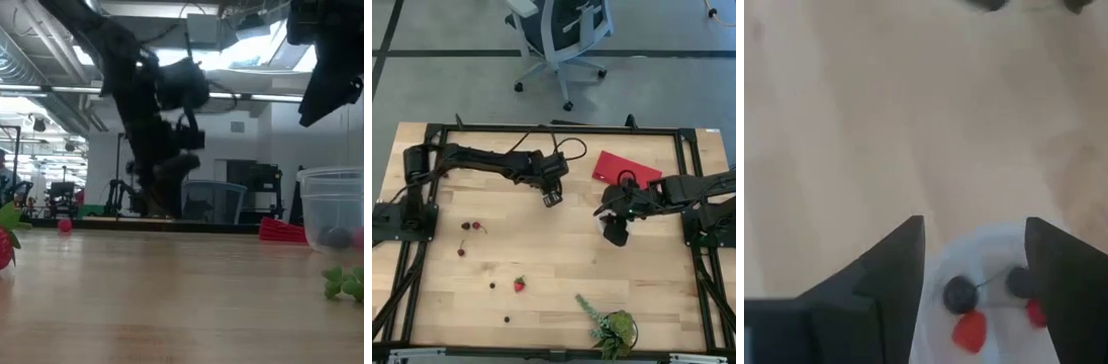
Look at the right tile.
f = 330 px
distance from fingertips to the cup at pixel (980, 273):
0.144 meters
